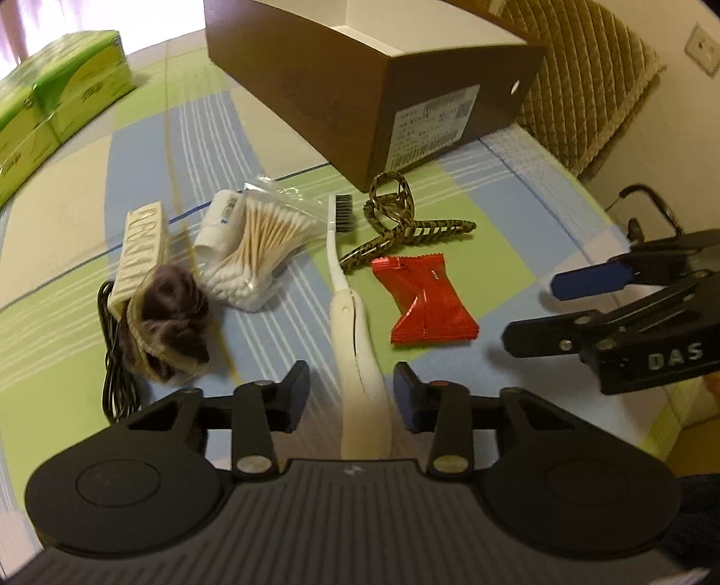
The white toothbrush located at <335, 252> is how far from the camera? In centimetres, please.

I'd say 20.1 cm.

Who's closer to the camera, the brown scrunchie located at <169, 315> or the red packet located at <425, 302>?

Going with the brown scrunchie.

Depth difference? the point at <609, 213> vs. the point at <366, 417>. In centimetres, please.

Close to 35.0 cm.

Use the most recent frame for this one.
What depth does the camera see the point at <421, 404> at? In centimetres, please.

I'd estimate 9.5 cm.

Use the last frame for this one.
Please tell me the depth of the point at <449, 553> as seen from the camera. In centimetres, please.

Depth: 3.8 cm.

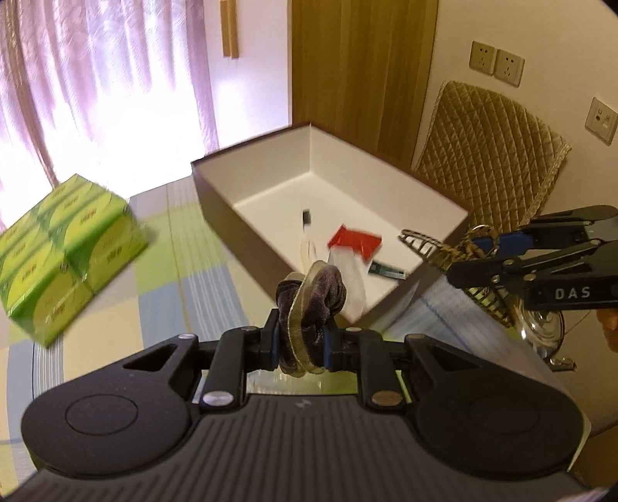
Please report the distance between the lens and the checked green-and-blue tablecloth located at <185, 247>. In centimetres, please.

I'd estimate 43.1 cm.

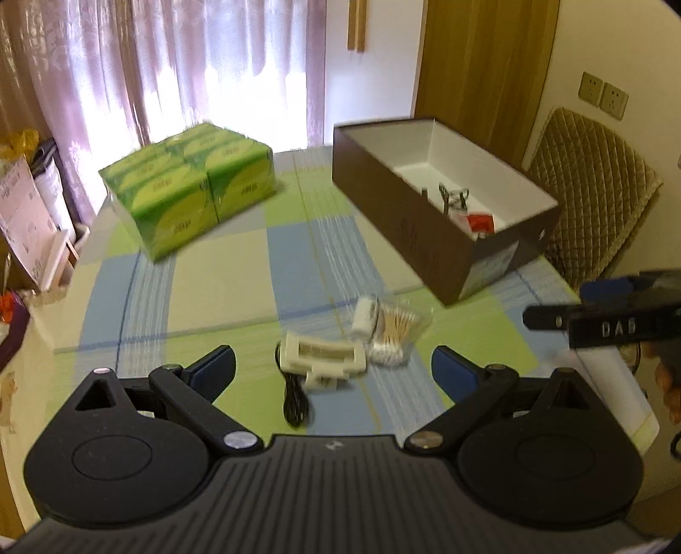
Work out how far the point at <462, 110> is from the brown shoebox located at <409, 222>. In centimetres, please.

I get 55.8 cm.

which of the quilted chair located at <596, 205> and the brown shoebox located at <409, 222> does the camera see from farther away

The quilted chair is deeper.

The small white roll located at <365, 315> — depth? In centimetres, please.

Around 35.3 cm.

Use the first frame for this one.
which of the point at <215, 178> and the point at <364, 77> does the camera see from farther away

The point at <215, 178> is deeper.

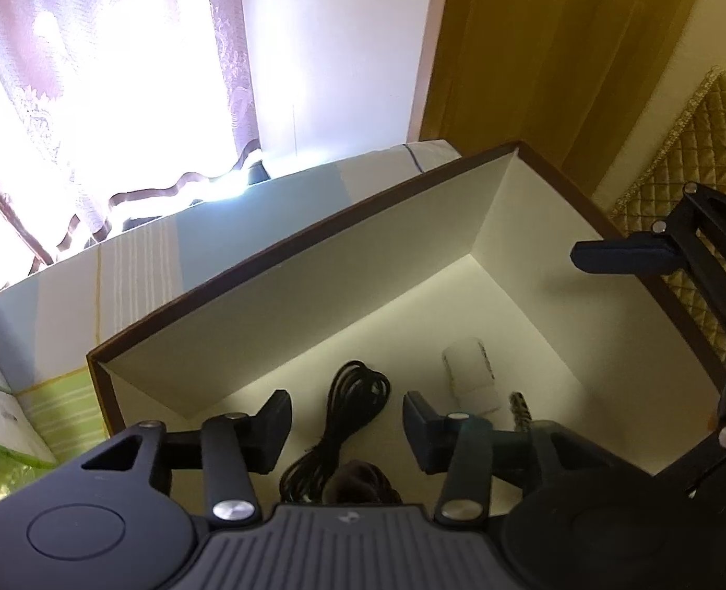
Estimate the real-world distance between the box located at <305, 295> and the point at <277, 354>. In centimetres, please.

Around 5.3 cm, point to point.

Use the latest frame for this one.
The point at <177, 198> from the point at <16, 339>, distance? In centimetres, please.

Straight line: 111.1 cm.

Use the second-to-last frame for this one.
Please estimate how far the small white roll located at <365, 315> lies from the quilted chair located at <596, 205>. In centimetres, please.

Around 76.5 cm, point to point.

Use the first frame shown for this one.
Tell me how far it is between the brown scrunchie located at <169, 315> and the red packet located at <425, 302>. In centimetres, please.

Roughly 12.9 cm in a straight line.

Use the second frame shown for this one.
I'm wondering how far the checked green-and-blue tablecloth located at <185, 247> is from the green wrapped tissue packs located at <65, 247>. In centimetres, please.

approx 19.5 cm

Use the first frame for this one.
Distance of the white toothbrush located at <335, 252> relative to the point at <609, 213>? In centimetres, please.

I get 61.3 cm.

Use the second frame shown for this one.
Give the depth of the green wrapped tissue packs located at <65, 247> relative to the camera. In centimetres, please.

29.6 cm from the camera.

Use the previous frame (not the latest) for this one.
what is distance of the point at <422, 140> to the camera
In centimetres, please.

61.2 cm.

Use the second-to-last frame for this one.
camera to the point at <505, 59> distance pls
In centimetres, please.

About 64.1 cm.

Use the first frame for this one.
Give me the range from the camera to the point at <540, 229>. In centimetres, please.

The depth is 25.8 cm.

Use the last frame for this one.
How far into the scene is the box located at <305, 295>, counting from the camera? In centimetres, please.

About 18.5 cm.

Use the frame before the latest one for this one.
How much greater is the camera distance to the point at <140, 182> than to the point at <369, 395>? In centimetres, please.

Approximately 10.3 cm.

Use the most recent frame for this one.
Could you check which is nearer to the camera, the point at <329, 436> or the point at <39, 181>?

Closer: the point at <329, 436>

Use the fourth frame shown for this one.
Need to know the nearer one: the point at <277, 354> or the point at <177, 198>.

The point at <277, 354> is nearer the lens.

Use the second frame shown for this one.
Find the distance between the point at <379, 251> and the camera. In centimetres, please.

I'd estimate 42.5 cm.

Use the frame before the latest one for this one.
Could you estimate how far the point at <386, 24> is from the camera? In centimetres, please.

68.1 cm, roughly.

